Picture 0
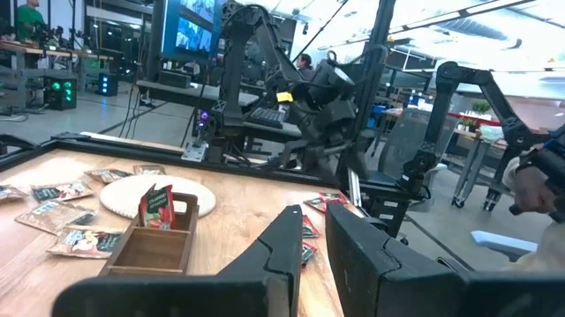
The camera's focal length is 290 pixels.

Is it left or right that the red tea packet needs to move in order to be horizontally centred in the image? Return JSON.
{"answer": "right"}

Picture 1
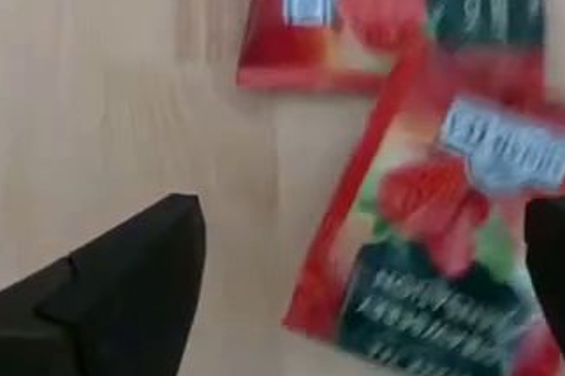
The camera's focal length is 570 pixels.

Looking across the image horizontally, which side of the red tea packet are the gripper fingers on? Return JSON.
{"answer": "left"}

